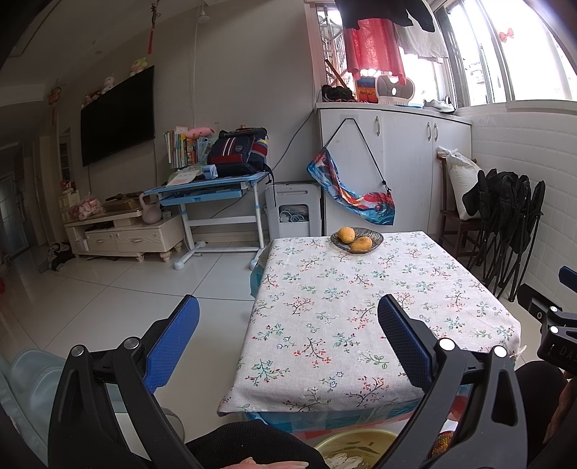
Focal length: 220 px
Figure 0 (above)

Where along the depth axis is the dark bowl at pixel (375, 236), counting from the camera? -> About 60.7 cm.
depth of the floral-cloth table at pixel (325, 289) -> About 43.1 cm.
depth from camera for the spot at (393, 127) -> About 118.8 cm.
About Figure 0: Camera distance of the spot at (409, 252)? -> About 53.5 cm.
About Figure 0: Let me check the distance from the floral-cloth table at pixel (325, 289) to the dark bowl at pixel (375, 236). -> About 27.1 cm.
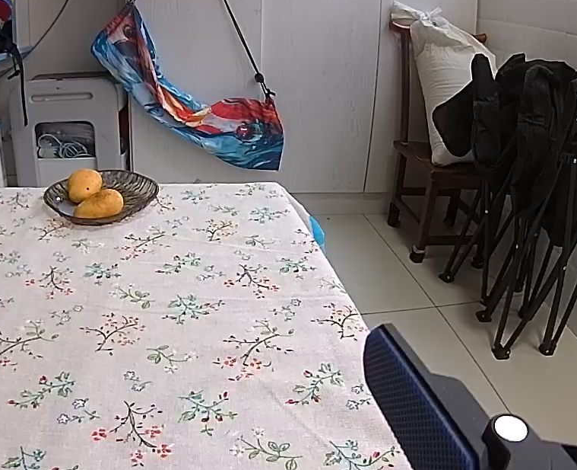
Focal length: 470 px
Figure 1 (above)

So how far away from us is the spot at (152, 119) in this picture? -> About 133.0 cm.
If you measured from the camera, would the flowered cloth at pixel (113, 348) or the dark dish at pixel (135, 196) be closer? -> The flowered cloth.
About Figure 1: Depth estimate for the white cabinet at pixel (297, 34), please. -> About 132.8 cm.
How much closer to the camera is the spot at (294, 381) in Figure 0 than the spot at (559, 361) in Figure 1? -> 78.0 cm.
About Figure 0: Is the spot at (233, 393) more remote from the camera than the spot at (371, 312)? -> No.
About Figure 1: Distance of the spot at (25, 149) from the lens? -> About 126.7 cm.
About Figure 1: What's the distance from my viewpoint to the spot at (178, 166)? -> About 140.2 cm.
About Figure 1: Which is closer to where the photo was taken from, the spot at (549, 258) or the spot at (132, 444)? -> The spot at (132, 444).
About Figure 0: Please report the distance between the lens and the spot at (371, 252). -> About 55.6 cm.
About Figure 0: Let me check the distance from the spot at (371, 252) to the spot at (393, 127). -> About 106.7 cm.
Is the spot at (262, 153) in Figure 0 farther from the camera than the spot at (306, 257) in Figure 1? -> Yes.
